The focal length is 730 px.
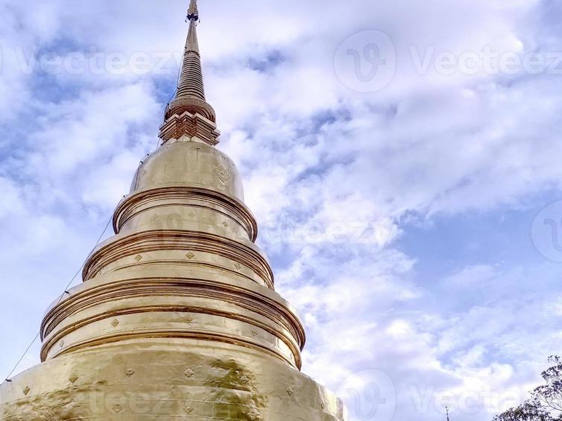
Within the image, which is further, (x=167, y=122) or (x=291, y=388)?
(x=167, y=122)

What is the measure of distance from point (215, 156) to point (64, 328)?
5.80 m

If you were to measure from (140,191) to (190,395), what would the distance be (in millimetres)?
6897

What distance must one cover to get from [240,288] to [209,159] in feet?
15.1

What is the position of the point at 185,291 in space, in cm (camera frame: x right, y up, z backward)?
(-174, -150, -1361)

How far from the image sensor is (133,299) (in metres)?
13.5

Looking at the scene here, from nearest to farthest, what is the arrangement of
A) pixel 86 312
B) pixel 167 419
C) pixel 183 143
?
pixel 167 419 < pixel 86 312 < pixel 183 143

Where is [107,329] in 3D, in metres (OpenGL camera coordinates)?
(-3.06, -2.12, -13.18)

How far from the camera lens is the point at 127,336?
12758 millimetres

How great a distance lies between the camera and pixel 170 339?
12.6 metres

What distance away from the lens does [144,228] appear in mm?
15241

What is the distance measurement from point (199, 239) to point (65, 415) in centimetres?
504

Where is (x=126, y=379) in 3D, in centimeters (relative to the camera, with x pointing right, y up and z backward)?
(-234, -258, -1126)

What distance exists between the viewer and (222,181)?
56.9ft

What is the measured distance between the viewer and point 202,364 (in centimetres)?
1154

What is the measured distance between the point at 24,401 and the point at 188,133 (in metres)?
9.93

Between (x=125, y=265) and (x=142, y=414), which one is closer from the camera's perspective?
(x=142, y=414)

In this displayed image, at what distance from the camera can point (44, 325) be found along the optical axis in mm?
14961

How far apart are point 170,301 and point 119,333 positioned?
3.40 feet

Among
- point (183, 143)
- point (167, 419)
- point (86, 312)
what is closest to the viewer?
point (167, 419)

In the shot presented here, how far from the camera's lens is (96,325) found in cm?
1342

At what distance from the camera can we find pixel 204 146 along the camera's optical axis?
18191 millimetres
